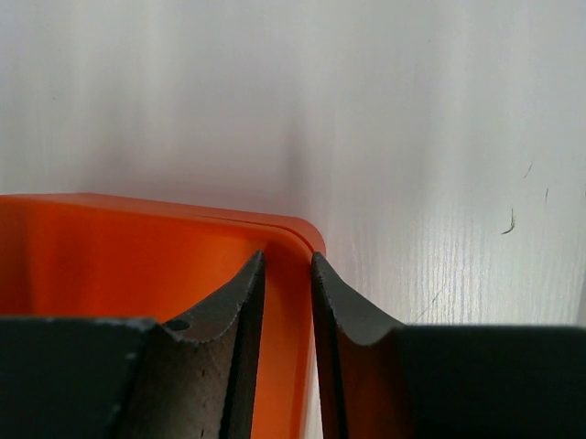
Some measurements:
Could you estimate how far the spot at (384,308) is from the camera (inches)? Approximately 8.4 inches.
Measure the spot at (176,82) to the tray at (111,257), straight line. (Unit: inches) Approximately 4.6 inches.
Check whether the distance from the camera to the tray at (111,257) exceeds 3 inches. Yes.
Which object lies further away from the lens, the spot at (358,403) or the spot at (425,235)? The spot at (425,235).
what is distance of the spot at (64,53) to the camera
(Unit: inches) Approximately 9.0 inches.
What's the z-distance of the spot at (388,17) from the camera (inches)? Approximately 7.9 inches.
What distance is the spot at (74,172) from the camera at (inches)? Approximately 9.2 inches.
